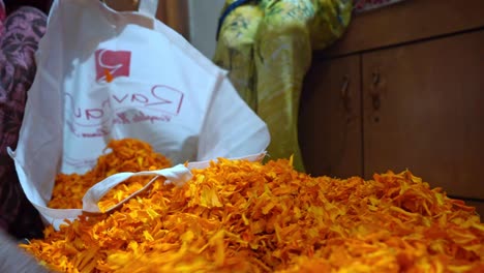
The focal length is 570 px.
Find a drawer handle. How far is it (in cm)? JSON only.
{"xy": [375, 91], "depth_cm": 159.8}
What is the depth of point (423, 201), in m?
0.924
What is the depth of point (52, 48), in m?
1.342
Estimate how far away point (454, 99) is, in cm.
144.7
